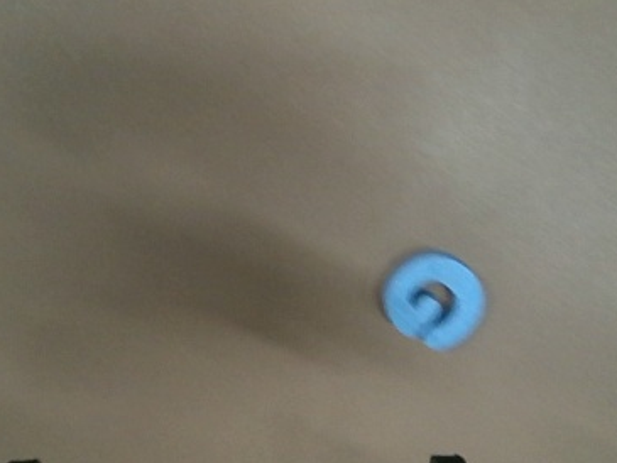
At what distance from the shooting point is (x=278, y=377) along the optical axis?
0.24 meters

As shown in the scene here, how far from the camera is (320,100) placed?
218 mm

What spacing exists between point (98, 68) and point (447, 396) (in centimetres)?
16.7

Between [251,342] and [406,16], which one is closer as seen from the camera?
[406,16]

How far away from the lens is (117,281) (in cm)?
23.2

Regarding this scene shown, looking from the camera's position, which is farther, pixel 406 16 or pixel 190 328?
pixel 190 328

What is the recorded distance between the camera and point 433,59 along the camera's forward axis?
0.21 m

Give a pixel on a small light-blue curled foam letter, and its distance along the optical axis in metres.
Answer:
[431,301], 0.224 metres

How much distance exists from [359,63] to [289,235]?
0.06 metres

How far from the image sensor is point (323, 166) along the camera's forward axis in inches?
8.74

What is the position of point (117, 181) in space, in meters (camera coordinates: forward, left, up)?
(0.225, 0.067, 0.017)

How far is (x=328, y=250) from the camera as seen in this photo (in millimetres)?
227

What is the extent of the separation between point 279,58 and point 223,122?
0.093ft

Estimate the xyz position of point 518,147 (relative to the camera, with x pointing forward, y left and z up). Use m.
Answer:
(0.219, -0.069, 0.028)

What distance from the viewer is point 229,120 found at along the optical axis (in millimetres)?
220

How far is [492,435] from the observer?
0.782ft

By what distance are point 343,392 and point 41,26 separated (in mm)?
165

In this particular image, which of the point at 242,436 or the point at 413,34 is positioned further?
the point at 242,436
